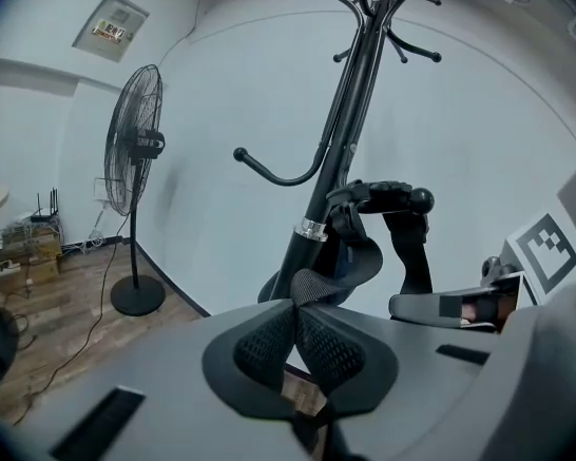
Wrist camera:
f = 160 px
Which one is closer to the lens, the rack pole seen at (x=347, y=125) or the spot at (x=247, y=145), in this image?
the rack pole seen at (x=347, y=125)
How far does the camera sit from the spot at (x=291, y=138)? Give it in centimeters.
64.1 cm
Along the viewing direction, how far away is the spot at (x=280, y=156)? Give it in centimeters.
67.0 cm
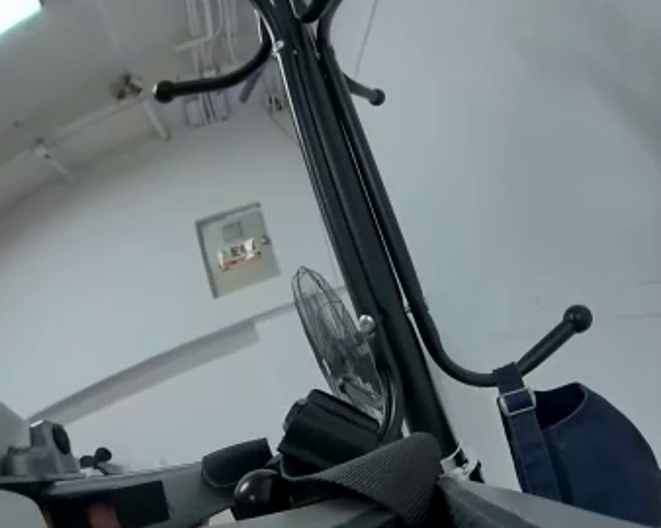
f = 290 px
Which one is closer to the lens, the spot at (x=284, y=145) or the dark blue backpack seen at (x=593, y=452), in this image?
the dark blue backpack seen at (x=593, y=452)
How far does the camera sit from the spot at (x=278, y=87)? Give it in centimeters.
241.6 cm
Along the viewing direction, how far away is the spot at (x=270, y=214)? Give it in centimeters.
231.8 cm
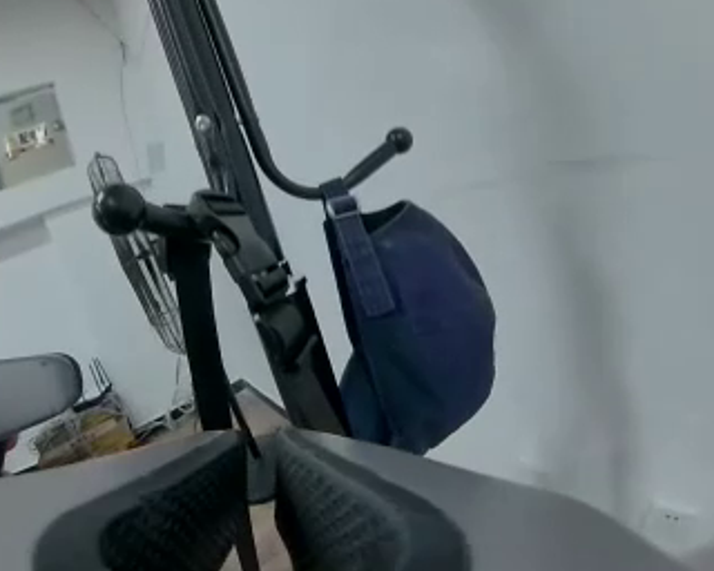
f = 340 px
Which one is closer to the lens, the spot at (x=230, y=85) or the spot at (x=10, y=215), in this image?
the spot at (x=230, y=85)
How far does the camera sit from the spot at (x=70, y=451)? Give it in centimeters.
142.8 cm
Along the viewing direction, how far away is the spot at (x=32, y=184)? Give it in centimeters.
128.2 cm
